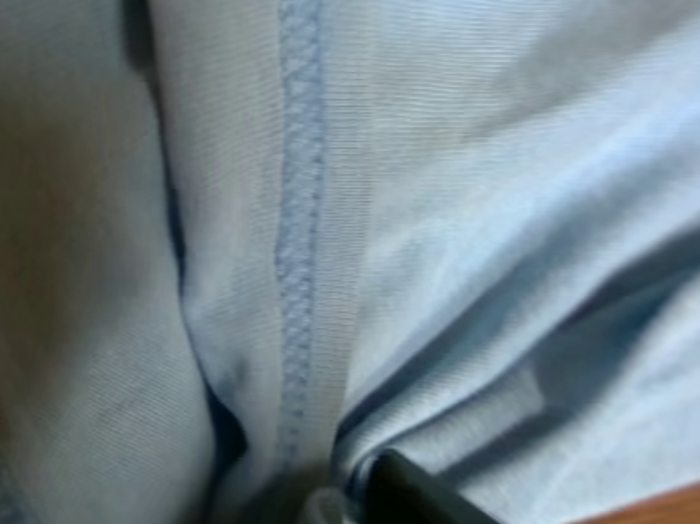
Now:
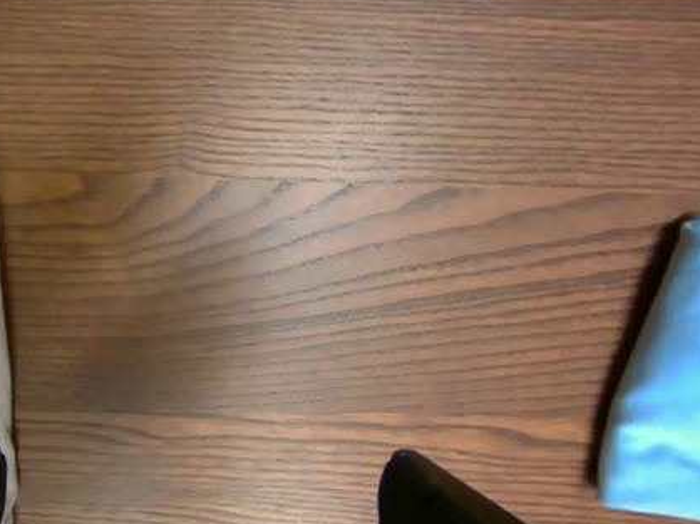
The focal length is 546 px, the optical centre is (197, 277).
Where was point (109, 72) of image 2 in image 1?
out of view
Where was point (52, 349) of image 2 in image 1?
out of view
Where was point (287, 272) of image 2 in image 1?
out of view
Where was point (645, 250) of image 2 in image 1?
out of view
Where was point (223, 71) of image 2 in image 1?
out of view
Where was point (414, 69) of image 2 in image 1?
out of view
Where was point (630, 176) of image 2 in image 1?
out of view
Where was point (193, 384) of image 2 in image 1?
out of view
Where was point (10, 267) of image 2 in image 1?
out of view
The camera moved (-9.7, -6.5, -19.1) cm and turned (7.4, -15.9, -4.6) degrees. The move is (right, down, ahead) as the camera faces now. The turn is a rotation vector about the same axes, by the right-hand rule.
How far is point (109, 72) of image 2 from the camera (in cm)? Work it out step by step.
In image 1: out of view, so can't triangulate
Depth by eye ~ 26.2 cm
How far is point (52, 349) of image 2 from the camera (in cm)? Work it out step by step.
In image 1: out of view, so can't triangulate
Depth by eye ~ 27.9 cm
